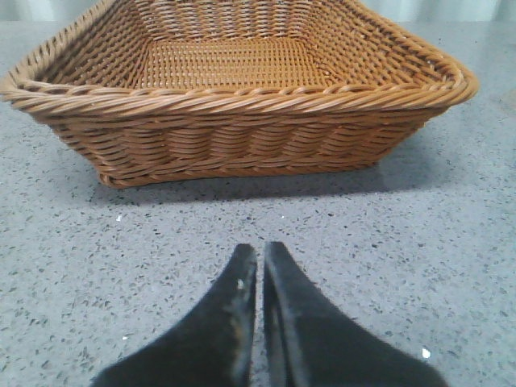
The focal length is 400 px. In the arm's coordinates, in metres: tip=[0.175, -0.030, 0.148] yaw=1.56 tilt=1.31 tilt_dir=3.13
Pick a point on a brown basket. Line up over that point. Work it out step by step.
Brown basket: at (234, 145)
Spot straight below the gripper: (249, 370)
Offset right in the picture ≈ -0.011 m
Offset up in the picture ≈ 0.110 m
Picture right, in the arm's axes = (cos(yaw), sin(yaw)) = (cos(1.56), sin(1.56)) = (0.011, 1.000)
Picture up, in the arm's axes = (-sin(yaw), cos(yaw)) = (-1.000, 0.011)
Move = offset right × picture right + offset up × picture up = -0.011 × (0.011, 1.000) + 0.110 × (-1.000, 0.011) = (-0.110, -0.010) m
New position = tip + move = (0.175, -0.030) + (-0.110, -0.010) = (0.065, -0.040) m
Length of the move = √((-0.110)² + (-0.010)²) = 0.110 m
Lined up before the move (within 0.02 m)? 0.110 ≥ 0.02, so no
